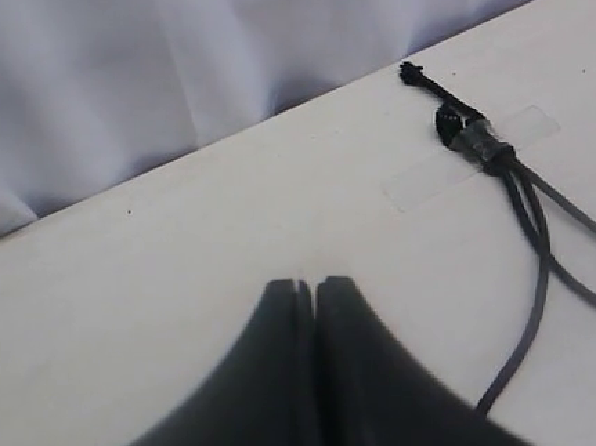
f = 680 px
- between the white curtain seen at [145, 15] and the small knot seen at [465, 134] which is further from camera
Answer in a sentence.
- Measured from the camera, the farther of the white curtain seen at [145, 15] and the small knot seen at [465, 134] is the small knot.
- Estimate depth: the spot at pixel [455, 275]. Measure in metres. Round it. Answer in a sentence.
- The range from the camera to the spot at pixel [455, 275] is 0.45m.
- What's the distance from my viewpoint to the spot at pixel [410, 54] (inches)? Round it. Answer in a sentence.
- The spot at pixel [410, 54] appears at a camera distance of 23in.
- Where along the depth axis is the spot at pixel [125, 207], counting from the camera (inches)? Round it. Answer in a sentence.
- The spot at pixel [125, 207] is at a depth of 20in.
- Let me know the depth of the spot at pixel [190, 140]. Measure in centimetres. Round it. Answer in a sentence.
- From where the picture was taken, the spot at pixel [190, 140] is about 53cm away.
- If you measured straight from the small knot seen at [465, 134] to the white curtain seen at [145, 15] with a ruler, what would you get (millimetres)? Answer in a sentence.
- The vector from the small knot seen at [465, 134] to the white curtain seen at [145, 15] has a length of 241mm.
